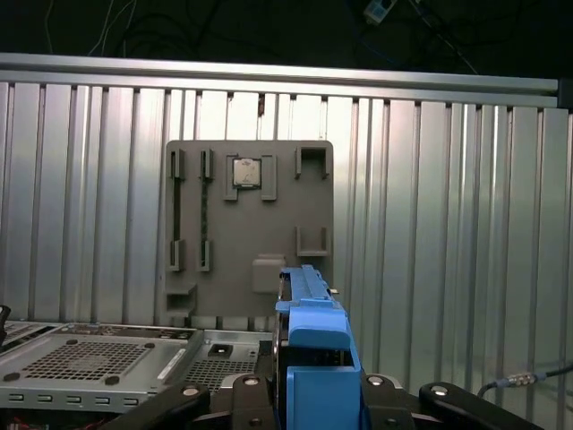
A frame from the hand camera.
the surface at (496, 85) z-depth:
45.0 centimetres
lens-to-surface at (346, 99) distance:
45.3 centimetres
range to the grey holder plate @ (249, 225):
43.9 centimetres
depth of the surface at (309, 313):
11.6 centimetres
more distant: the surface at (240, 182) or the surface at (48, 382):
the surface at (240, 182)
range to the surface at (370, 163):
45.3 centimetres
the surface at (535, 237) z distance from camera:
45.2 centimetres
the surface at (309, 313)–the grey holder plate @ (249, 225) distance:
32.8 centimetres
